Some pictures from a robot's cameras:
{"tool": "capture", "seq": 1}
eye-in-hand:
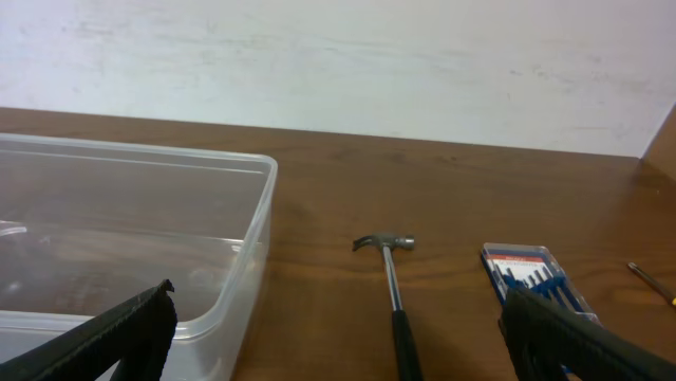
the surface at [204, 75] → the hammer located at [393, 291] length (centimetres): 45.9
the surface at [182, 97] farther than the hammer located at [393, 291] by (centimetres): 26.6
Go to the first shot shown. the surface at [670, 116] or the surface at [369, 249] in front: surface at [369, 249]
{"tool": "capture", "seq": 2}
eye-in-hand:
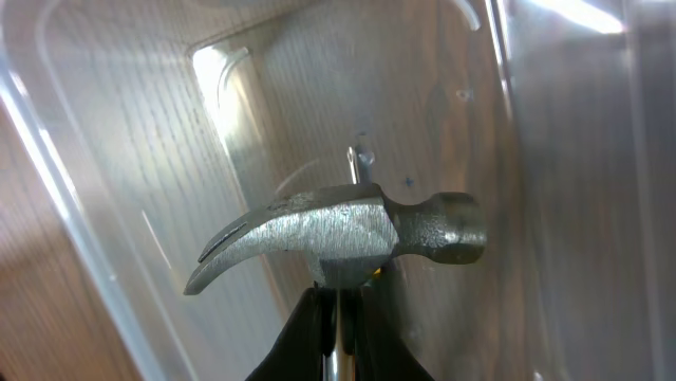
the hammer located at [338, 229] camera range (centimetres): 8.1
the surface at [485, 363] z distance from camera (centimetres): 22.7
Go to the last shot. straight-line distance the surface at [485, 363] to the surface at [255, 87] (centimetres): 22.9
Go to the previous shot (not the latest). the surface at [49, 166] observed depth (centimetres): 32.6
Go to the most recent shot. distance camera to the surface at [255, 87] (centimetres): 19.2
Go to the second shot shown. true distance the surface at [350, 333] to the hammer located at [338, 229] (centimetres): 2.3
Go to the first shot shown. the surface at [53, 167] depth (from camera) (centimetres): 32.7
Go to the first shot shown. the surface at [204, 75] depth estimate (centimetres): 56.1
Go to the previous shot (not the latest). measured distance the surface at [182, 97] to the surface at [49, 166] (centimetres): 28.9
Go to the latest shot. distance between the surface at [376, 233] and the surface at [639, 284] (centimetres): 21.2
